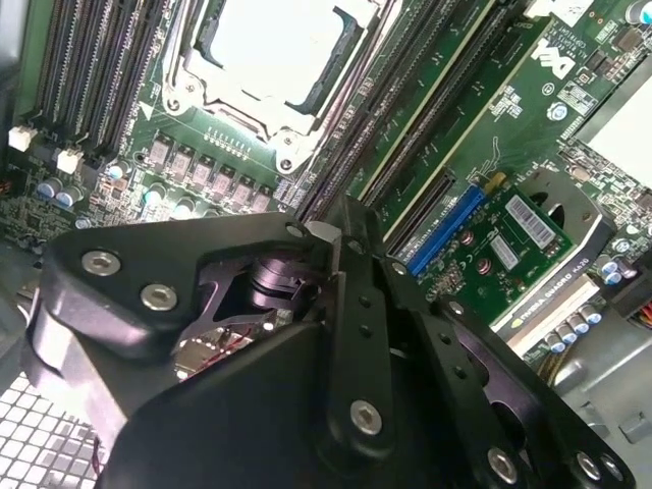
### Along the viewing direction, how far away is the point at (x=571, y=418) (millimetres)?
95

### quick q: the point at (x=589, y=38) farther from cam than the point at (x=605, y=434)?
Nope.

### quick check: the point at (x=347, y=324) or the point at (x=283, y=110) closer to cam?
point at (x=347, y=324)

### Find which of the point at (x=37, y=179) and the point at (x=226, y=30) lies farther from the camera.
point at (x=37, y=179)

### So how far is the point at (x=226, y=30) from the point at (x=589, y=38) (millimetres)?
146

### what is distance between the point at (x=605, y=434) and the point at (x=571, y=418)
(Unit: millimetres)
162

